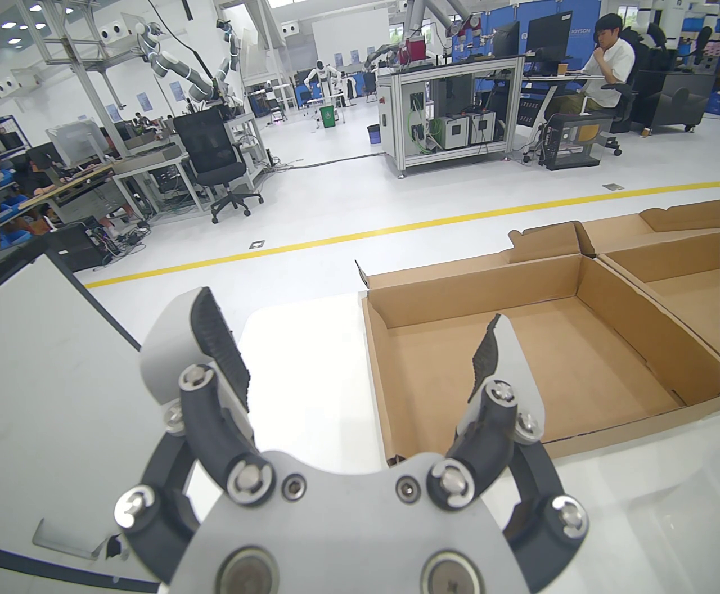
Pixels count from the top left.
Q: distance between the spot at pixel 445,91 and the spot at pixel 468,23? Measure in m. 0.61
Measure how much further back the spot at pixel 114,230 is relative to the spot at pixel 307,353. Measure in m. 2.61
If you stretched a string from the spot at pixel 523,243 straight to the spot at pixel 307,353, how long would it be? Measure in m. 0.44
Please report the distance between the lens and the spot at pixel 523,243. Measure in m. 0.50
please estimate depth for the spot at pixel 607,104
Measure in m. 2.36
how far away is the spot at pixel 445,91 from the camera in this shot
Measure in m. 2.79
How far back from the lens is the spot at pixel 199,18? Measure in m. 3.29
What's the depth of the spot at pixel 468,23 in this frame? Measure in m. 2.43
